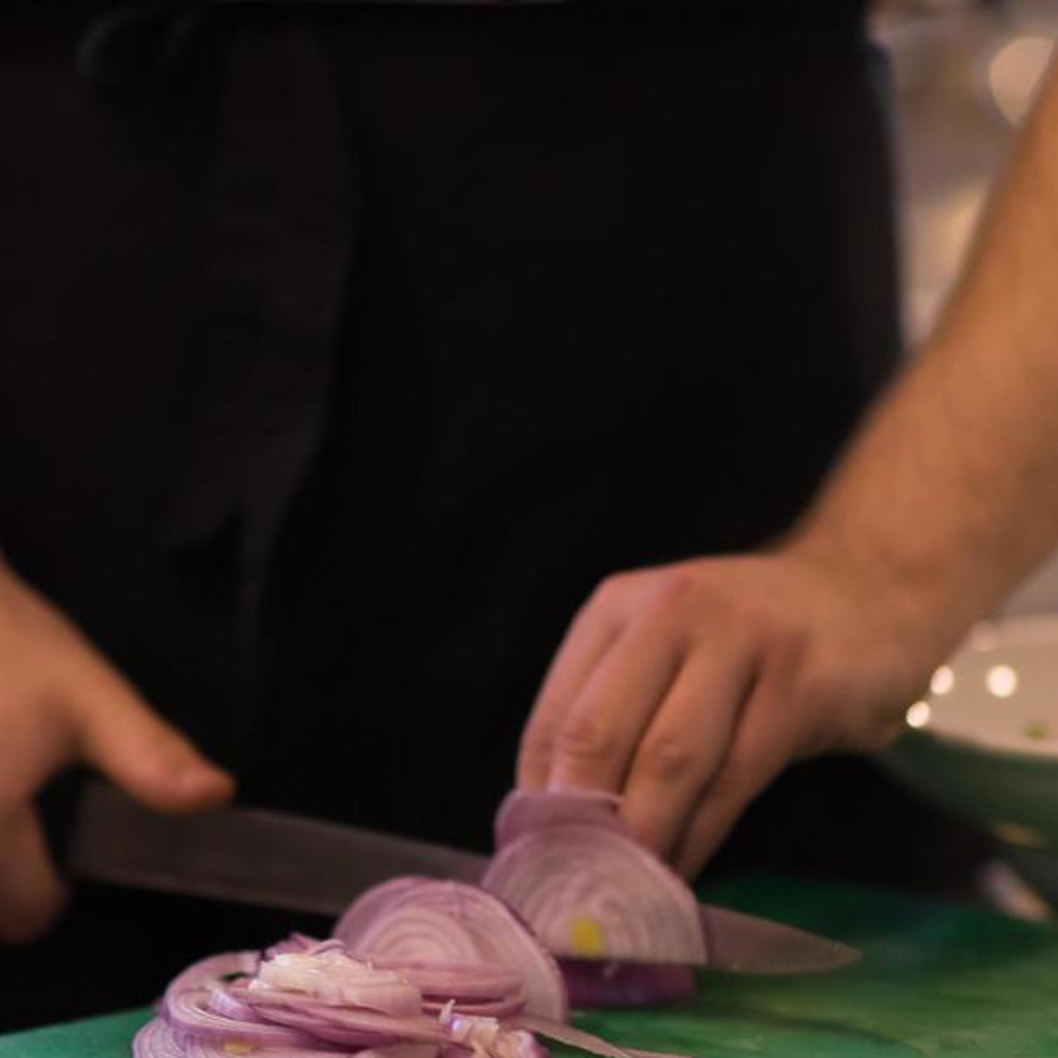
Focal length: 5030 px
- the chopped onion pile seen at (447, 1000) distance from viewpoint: 1.31m
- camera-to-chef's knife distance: 1.41m
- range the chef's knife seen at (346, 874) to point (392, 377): 0.19m
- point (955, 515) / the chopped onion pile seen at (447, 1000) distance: 0.28m
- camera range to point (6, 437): 1.55m
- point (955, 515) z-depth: 1.50m
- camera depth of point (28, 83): 1.53m
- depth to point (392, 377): 1.53m
